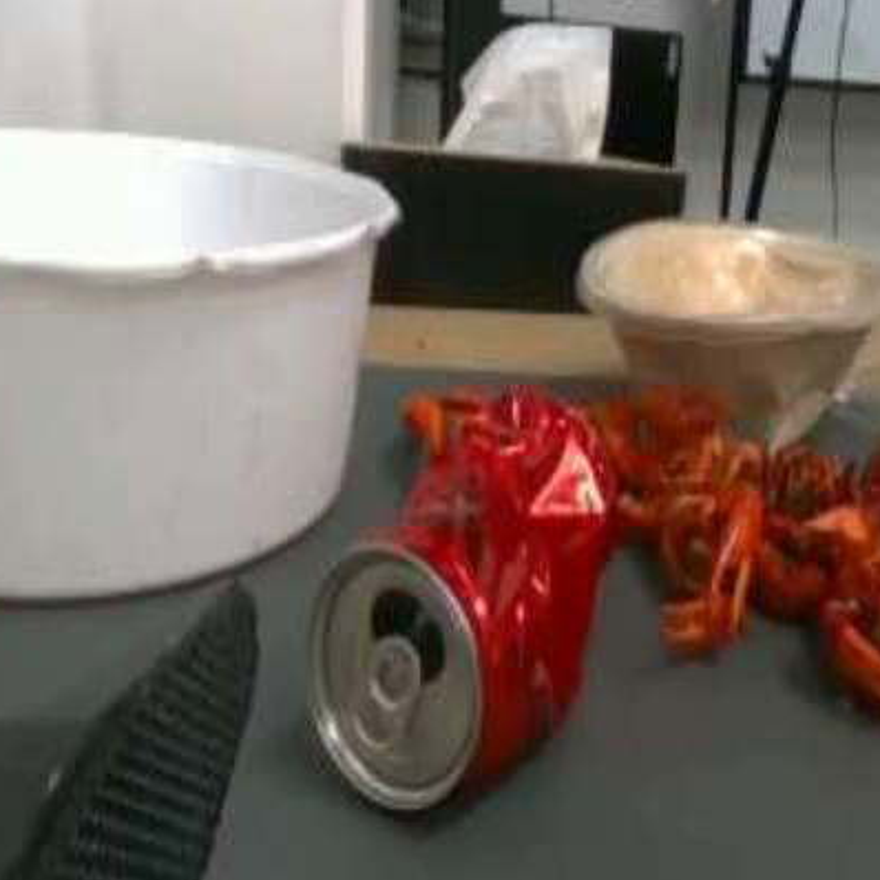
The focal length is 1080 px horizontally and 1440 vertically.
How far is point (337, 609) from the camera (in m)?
0.28
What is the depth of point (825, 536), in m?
0.39
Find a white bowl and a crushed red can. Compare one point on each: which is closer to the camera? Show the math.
White bowl: at (65, 354), depth: about 31.6 cm
Crushed red can: at (454, 613), depth: about 26.3 cm
Depths: 26.3 < 31.6
Closer to the camera: crushed red can
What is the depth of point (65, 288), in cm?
30.8
